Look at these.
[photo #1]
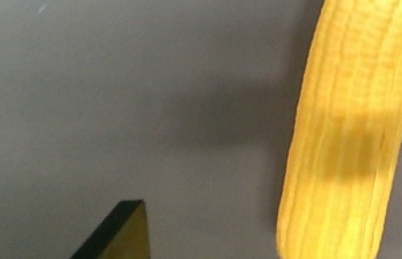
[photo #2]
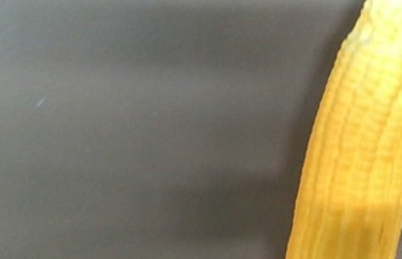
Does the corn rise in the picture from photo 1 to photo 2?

no

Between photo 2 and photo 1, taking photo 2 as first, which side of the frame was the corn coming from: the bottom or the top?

the bottom

